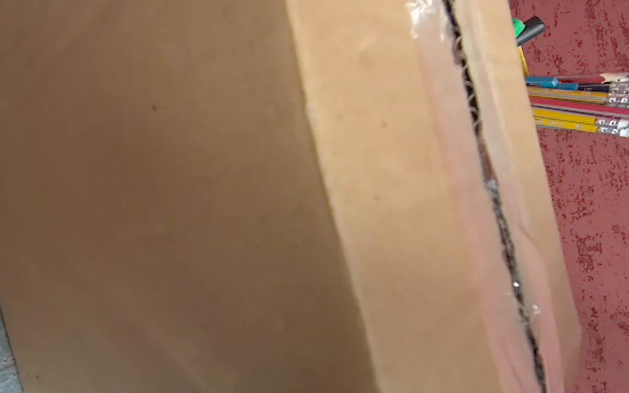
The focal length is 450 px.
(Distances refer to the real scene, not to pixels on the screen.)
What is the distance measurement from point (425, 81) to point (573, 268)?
665 mm

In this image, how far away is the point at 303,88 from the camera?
0.225 ft

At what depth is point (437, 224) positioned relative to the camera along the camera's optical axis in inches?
3.66

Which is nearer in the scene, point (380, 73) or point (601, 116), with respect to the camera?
point (380, 73)

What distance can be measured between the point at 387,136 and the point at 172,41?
4.0 centimetres

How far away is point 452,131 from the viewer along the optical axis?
0.347 ft

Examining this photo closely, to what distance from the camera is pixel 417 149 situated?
0.09 metres

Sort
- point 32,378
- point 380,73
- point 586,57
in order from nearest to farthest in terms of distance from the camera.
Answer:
1. point 380,73
2. point 32,378
3. point 586,57

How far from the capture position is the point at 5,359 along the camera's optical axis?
0.16 meters

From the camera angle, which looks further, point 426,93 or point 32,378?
point 32,378

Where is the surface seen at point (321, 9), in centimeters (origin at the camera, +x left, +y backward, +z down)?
(0.0, -7.2, -2.6)

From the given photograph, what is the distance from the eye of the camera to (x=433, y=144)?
0.10 meters

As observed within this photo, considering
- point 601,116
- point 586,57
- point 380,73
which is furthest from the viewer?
point 586,57

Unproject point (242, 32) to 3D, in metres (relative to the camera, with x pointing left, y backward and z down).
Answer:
(0.012, -0.071, -0.023)

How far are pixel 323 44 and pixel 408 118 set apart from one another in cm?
2.4

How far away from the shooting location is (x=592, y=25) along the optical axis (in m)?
0.73

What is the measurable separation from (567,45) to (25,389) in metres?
0.78

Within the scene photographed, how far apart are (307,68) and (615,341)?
27.46 inches

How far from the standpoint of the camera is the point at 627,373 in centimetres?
63.5

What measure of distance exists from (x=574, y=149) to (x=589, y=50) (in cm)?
12.3

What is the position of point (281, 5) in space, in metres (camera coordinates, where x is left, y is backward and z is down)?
(0.006, -0.068, -0.025)

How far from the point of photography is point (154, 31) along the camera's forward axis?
8.0 centimetres
